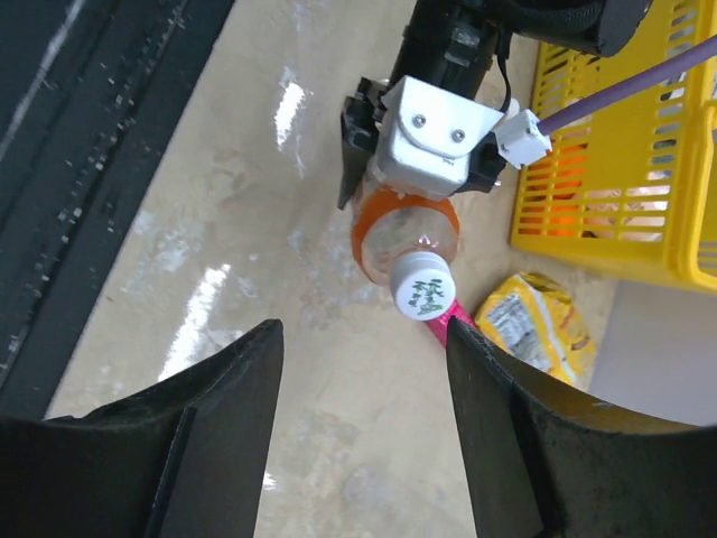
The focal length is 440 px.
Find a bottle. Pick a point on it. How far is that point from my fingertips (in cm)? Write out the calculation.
Where the fingertips would meet: at (363, 329), depth ≈ 14.9 cm
Bottle: at (404, 234), depth ≈ 22.0 cm
Ahead = object depth - fingertip depth = 22.0 - 14.9 = 7.1 cm
Right of the fingertips ≈ 2.0 cm
Down from the fingertips ≈ -3.8 cm
Total distance = √(ahead² + right² + down²) = √(7.1² + 2.0² + (-3.8)²) = 8.3 cm
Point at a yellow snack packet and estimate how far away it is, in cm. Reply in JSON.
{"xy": [529, 316], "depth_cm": 57.5}
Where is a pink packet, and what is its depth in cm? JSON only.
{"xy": [434, 327], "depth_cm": 53.1}
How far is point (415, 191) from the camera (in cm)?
21.7
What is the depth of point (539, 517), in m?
0.071
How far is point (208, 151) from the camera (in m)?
0.405
